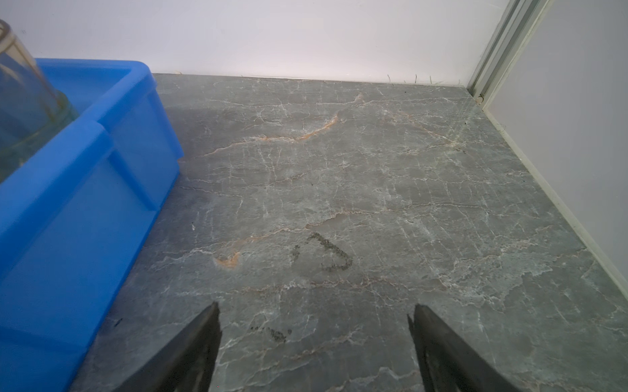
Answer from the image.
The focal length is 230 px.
Determine the distance from the spot at (242, 123) to the spot at (460, 341).
(a) 0.29 meters (b) 0.18 meters
-> (a) 0.29 meters
Quick one: depth of the spot at (460, 341)?
(a) 0.18 meters (b) 0.07 meters (c) 0.05 meters (d) 0.11 meters
-> (b) 0.07 meters
how far away is the spot at (479, 114) from the spot at (434, 385)
(a) 0.35 meters (b) 0.57 meters (c) 0.22 meters
-> (a) 0.35 meters
Of the spot at (242, 123) and the spot at (434, 385), which lies nearer to the camera?
(a) the spot at (434, 385) (b) the spot at (242, 123)
-> (a) the spot at (434, 385)
Report the depth value at the spot at (256, 84).
(a) 0.17 meters (b) 0.36 meters
-> (b) 0.36 meters
Find how much deeper the spot at (370, 80) is than the spot at (169, 380) in this image.
(a) 0.34 meters (b) 0.17 meters
-> (a) 0.34 meters
depth of the spot at (479, 114)
(a) 0.16 meters (b) 0.08 meters (c) 0.32 meters
-> (c) 0.32 meters
